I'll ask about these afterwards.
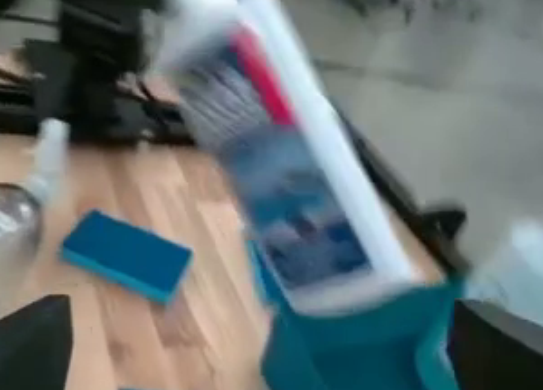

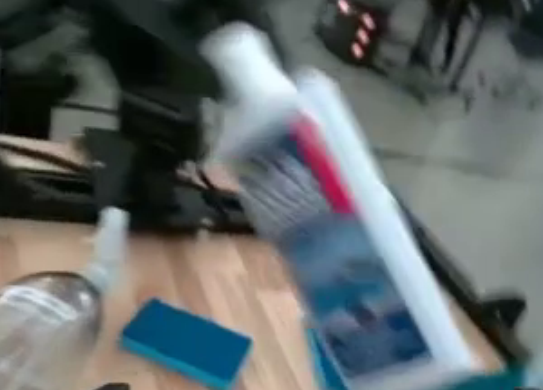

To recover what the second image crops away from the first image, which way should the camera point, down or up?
Down
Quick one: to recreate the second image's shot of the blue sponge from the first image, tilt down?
No
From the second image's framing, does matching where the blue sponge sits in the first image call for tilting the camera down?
Yes
